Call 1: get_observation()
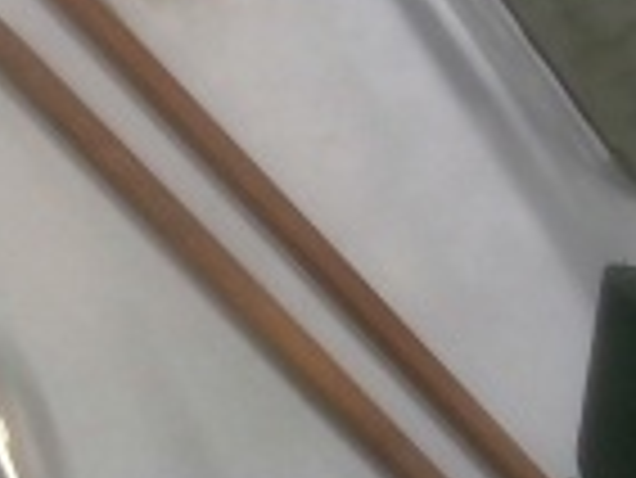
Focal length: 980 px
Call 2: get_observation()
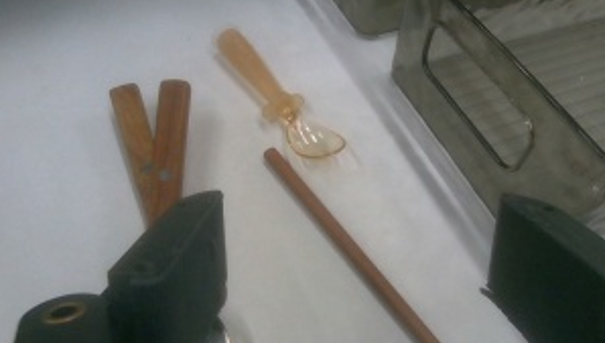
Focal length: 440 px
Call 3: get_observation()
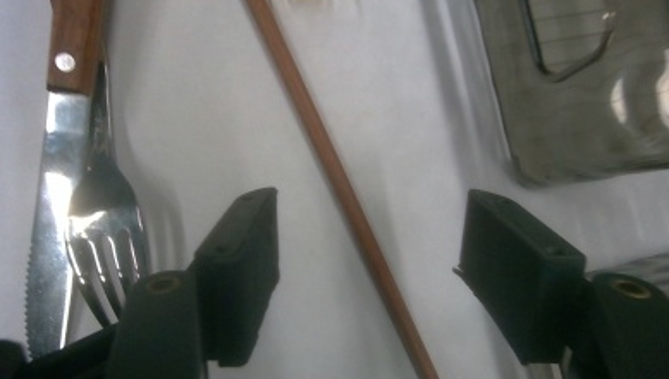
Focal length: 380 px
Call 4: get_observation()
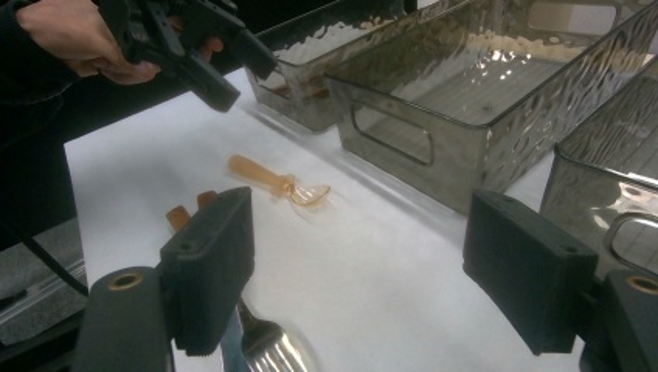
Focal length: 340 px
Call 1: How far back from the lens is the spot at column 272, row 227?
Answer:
205 mm
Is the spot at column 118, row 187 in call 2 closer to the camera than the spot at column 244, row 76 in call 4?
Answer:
yes
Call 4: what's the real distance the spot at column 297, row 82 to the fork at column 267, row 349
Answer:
241 mm
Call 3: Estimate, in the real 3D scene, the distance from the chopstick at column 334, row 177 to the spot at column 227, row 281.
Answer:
83 mm
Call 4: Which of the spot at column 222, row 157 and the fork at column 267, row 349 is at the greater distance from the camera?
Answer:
the spot at column 222, row 157
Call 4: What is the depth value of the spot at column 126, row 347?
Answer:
48 mm
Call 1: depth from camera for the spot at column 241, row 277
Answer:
198 mm
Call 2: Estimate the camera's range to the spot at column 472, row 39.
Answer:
200 mm
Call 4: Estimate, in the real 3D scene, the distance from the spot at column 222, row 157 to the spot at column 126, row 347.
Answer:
333 mm
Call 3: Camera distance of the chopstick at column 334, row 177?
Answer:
146 mm
